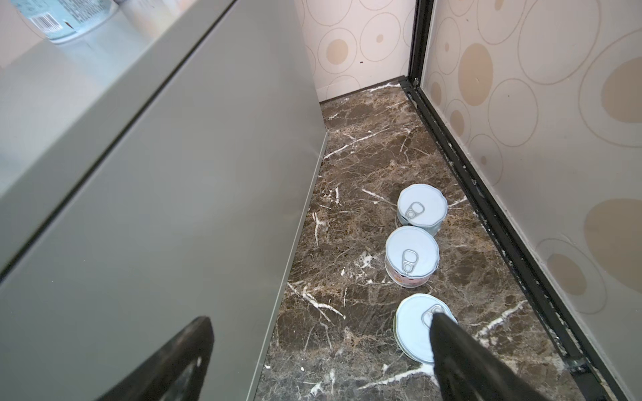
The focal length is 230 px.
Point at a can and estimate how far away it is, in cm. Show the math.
Position in the image: (413, 316)
Endpoints: (405, 353), (436, 298)
Apparent size = √((436 − 405)² + (353 − 298)²) = 63 px
Real size ≈ 7.7 cm
Distance from the camera = focal length × real size / apparent size = 230 × 7.7 / 63 = 28.1 cm
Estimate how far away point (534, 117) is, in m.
0.34
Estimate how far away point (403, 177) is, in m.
0.47
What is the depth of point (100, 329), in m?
0.14
